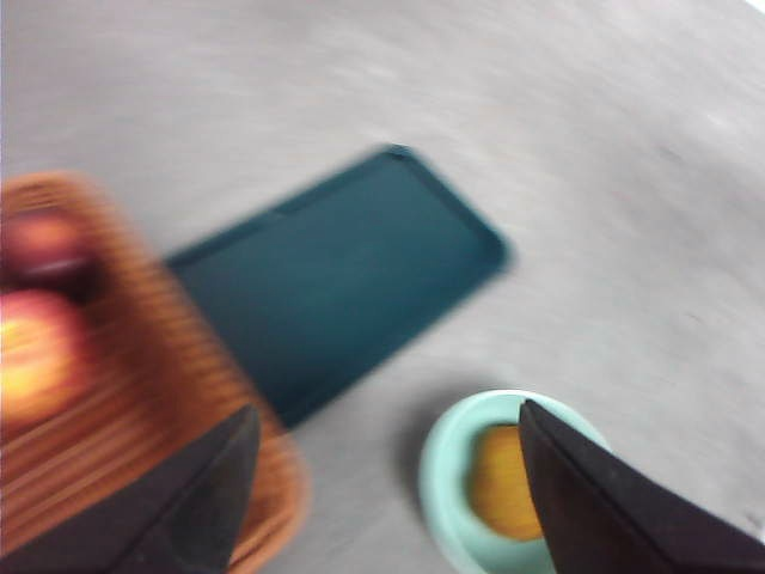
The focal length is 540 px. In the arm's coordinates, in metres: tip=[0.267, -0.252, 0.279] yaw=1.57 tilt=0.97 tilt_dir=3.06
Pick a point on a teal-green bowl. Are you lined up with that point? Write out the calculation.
Teal-green bowl: at (469, 543)
Where the gripper would land, going straight down: (344, 573)
Error right in the image ~ 0.080 m
Error up in the image ~ 0.019 m
Image right, in the arm's axes = (cos(yaw), sin(yaw)) = (cos(1.57), sin(1.57)) = (0.001, 1.000)
Image up, in the arm's axes = (-sin(yaw), cos(yaw)) = (-1.000, 0.001)
Move = error right * image right + error up * image up = 0.080 * (0.001, 1.000) + 0.019 * (-1.000, 0.001) = (-0.019, 0.080) m
New position = tip + move = (0.267, -0.252) + (-0.019, 0.080) = (0.248, -0.172) m
Distance to move = sqrt((-0.019)**2 + 0.080**2) = 0.082 m
Lined up (within 0.02 m)? 0.082 >= 0.02, so no
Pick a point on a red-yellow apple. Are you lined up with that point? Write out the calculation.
Red-yellow apple: at (43, 331)
Where the gripper would land, going straight down: (344, 573)
Error right in the image ~ -0.175 m
Error up in the image ~ 0.107 m
Image right, in the arm's axes = (cos(yaw), sin(yaw)) = (cos(1.57), sin(1.57)) = (0.001, 1.000)
Image up, in the arm's axes = (-sin(yaw), cos(yaw)) = (-1.000, 0.001)
Move = error right * image right + error up * image up = -0.175 * (0.001, 1.000) + 0.107 * (-1.000, 0.001) = (-0.107, -0.175) m
New position = tip + move = (0.267, -0.252) + (-0.107, -0.175) = (0.160, -0.427) m
Distance to move = sqrt((-0.107)**2 + (-0.175)**2) = 0.205 m
Lined up (within 0.02 m)? 0.205 >= 0.02, so no
